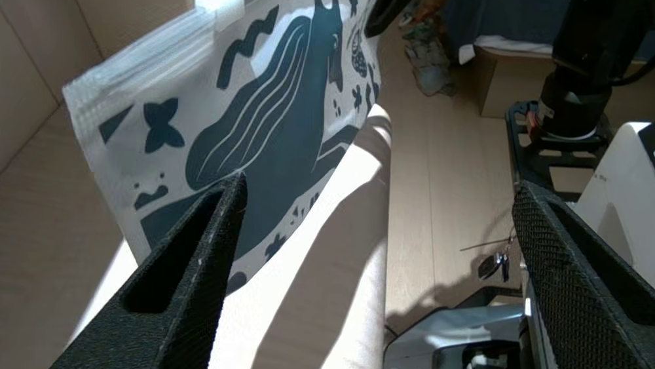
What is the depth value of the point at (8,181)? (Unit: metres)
0.400 metres.
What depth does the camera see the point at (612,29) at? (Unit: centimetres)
About 47.8 centimetres.
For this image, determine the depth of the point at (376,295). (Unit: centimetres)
That's 32.1 centimetres.
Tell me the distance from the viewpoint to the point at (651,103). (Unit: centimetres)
The camera is 150.4 centimetres from the point at (651,103).
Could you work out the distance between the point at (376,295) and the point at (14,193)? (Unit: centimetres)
It's about 33.5 centimetres.
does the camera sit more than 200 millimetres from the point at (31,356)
Yes.
